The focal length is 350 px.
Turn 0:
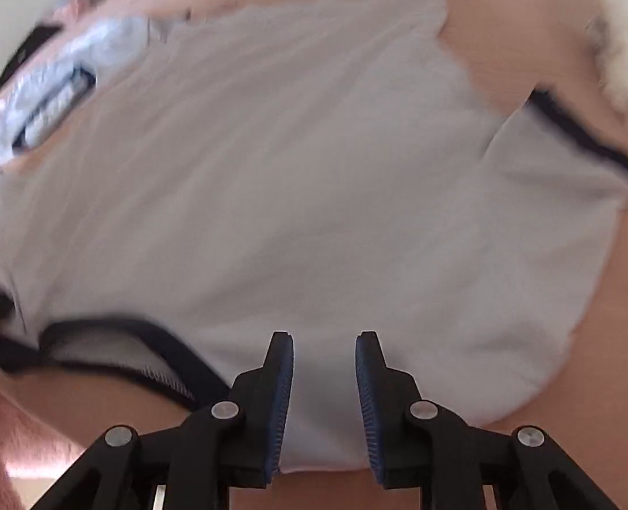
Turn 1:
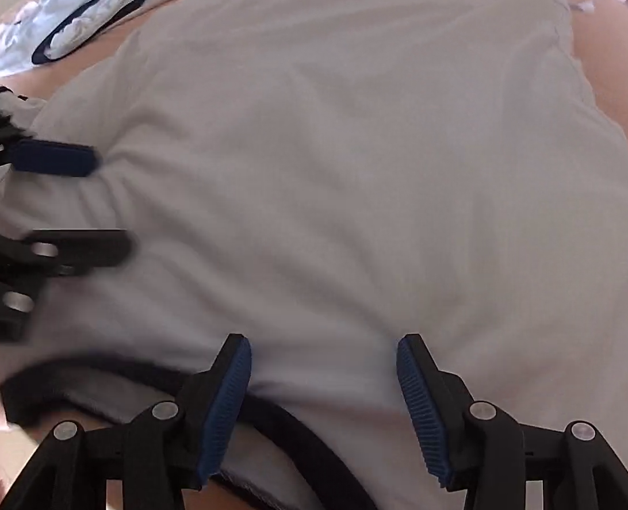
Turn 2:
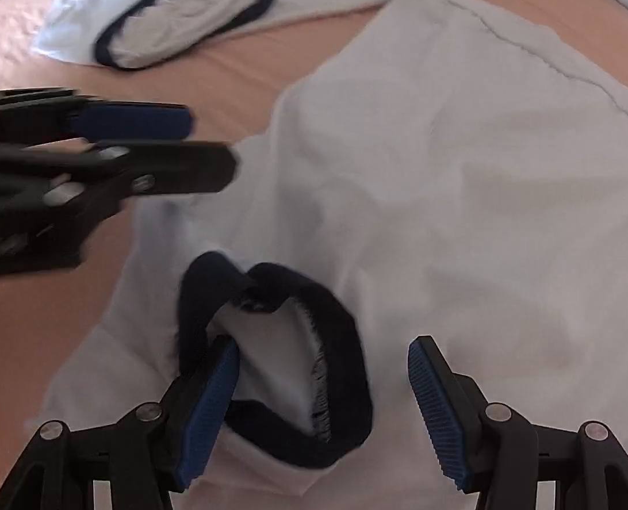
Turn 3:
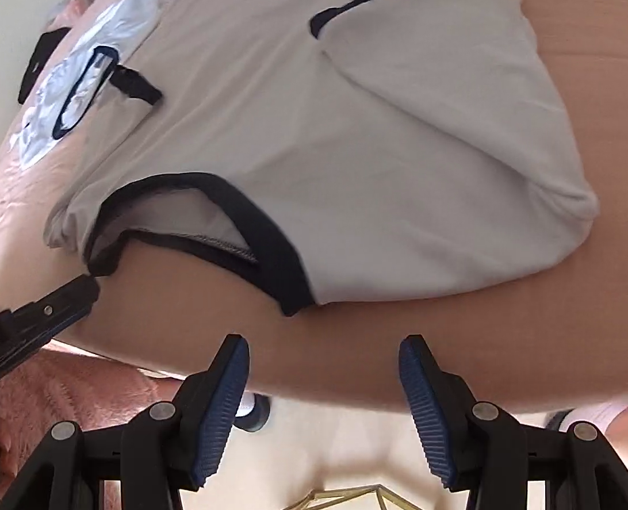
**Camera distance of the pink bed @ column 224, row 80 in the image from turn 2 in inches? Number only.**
7.3

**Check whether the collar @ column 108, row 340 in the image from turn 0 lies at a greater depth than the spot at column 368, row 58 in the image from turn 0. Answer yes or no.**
no

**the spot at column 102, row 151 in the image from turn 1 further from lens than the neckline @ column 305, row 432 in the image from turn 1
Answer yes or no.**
yes

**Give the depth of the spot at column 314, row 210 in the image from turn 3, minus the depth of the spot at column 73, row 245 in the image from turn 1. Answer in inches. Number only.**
1.4

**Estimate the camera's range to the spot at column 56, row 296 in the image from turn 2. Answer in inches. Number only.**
5.5

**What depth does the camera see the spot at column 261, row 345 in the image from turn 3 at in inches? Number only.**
6.0

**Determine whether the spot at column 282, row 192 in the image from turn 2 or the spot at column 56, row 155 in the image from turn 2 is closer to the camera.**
spot at column 56, row 155 in the image from turn 2

